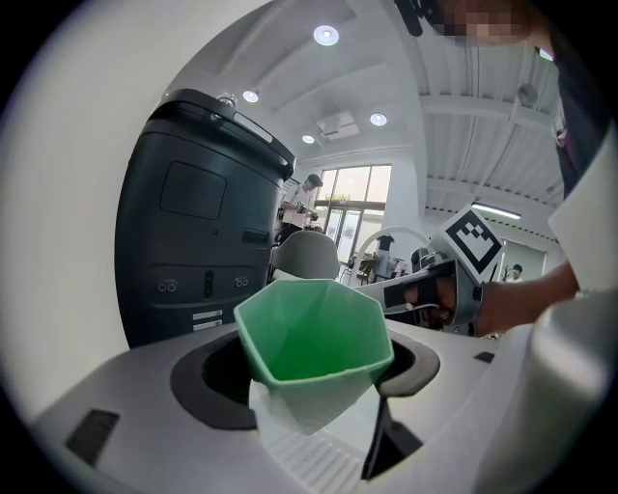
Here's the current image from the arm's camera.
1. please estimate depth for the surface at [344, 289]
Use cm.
Close to 10.2 cm.
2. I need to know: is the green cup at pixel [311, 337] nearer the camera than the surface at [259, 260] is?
yes
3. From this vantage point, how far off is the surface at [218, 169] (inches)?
Estimated at 12.8 in.
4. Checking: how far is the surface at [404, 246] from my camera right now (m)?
The depth is 3.954 m.
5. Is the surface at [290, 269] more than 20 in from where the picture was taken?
yes
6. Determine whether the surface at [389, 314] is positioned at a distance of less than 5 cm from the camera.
no
